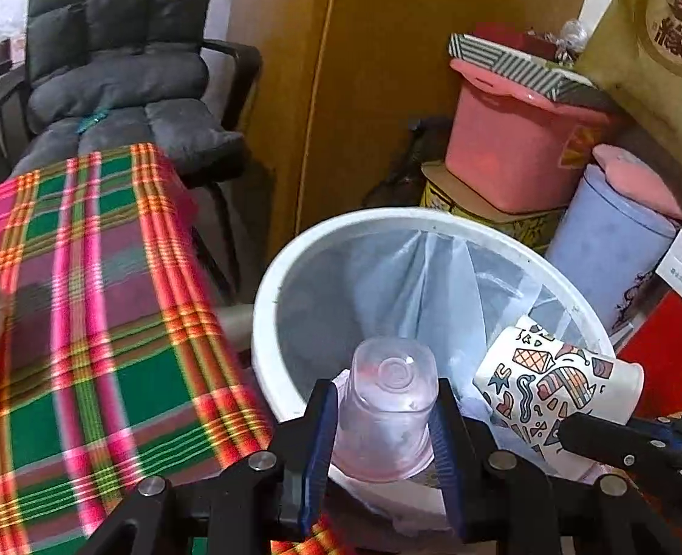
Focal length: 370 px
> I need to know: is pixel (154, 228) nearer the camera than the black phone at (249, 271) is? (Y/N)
not visible
> Point to a plaid-covered table.
(85, 353)
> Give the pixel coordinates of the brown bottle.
not in this picture
> Find a white trash bin. Give the pixel, then the depth in centimetres.
(328, 244), 26.9 cm
> How far away does the grey padded chair at (128, 79) sit from the point where this was shot?
58.5 cm
